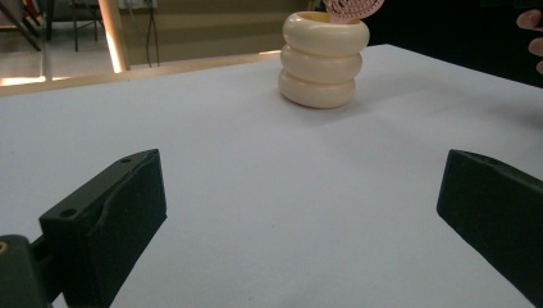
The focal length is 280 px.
### From where this photo was taken, how far away is the holder @ [324, 59]? Tell me briefly.
About 316 mm from the camera.

### what depth is the point at [406, 209] at
Tell me briefly.
About 218 mm.

### Camera distance of the point at [21, 39]? Tell me briefly.
The point at [21, 39] sits about 2708 mm away.

### Range to the point at [511, 122]? Tell me briefly.
365 mm, roughly.

### Which has the larger distance to the camera, the point at [96, 67] or the point at [359, 277]? Tell me briefly.
The point at [96, 67] is deeper.

### From the camera's point of view, which is nearer: the point at [10, 184] or the point at [136, 241]? Tell me briefly.
Going with the point at [136, 241].

### Not the pixel distance, the real one: how far is the point at [406, 209] from the holder @ [324, 59]? Tell me briefly.
I get 186 mm.

### Estimate, in the real 3D scene, the distance from the point at [511, 122] to the point at [96, 67]. Tell me briefly.
I'd say 2621 mm.

